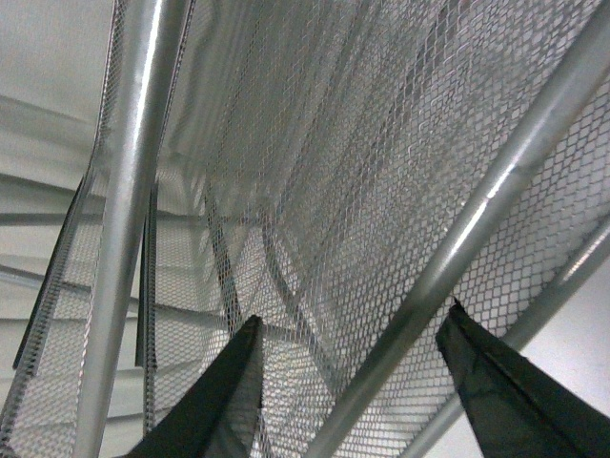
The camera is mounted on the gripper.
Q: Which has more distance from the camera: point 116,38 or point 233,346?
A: point 116,38
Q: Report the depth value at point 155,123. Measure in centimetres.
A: 9.1
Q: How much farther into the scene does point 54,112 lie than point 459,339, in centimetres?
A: 28.3
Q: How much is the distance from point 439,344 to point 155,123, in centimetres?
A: 9.1
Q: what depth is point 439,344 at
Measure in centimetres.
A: 9.9
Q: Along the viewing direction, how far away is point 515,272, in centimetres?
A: 9.4
